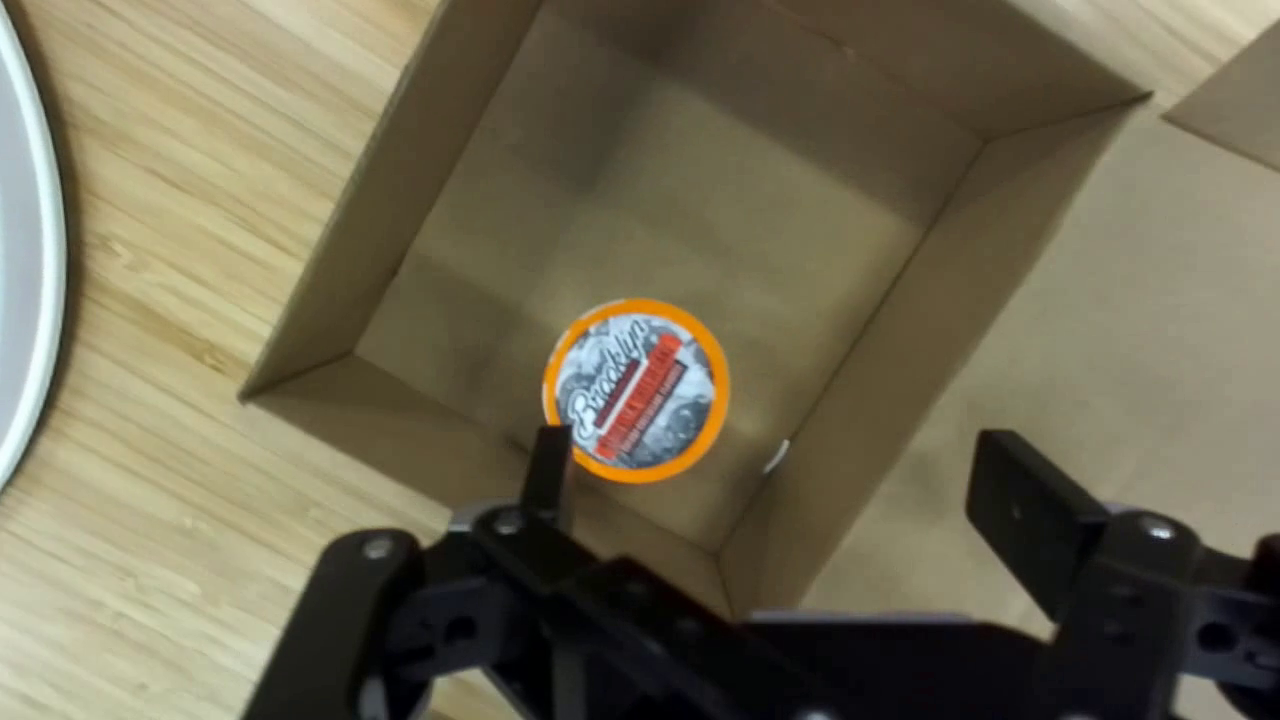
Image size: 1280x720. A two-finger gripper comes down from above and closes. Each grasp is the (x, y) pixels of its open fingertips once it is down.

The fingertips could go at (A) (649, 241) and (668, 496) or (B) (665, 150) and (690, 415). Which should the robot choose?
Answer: A

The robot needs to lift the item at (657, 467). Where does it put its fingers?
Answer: [[519, 388], [748, 353]]

